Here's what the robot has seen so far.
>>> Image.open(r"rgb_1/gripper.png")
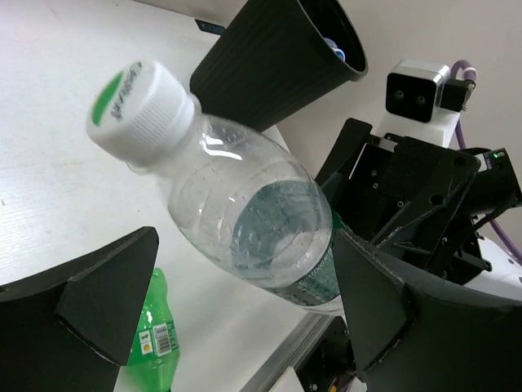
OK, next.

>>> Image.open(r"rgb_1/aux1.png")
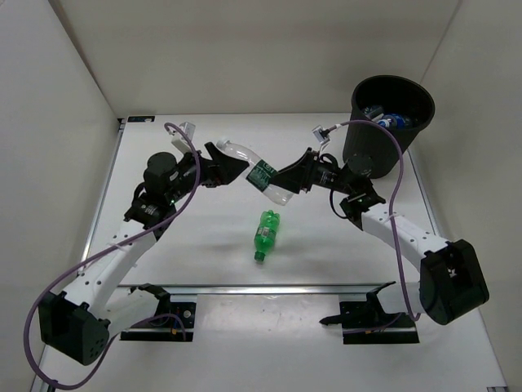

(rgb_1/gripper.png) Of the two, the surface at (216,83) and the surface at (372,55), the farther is the surface at (372,55).
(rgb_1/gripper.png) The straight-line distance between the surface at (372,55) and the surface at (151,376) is 72.6 centimeters.
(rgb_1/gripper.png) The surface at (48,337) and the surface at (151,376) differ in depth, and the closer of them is the surface at (48,337).
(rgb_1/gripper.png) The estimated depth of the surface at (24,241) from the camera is 33.8 centimeters.
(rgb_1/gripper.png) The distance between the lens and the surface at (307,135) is 83.0 centimeters.
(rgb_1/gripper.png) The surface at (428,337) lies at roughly 6.7 centimeters from the camera.
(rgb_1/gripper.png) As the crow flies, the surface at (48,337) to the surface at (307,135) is 80.4 centimeters.
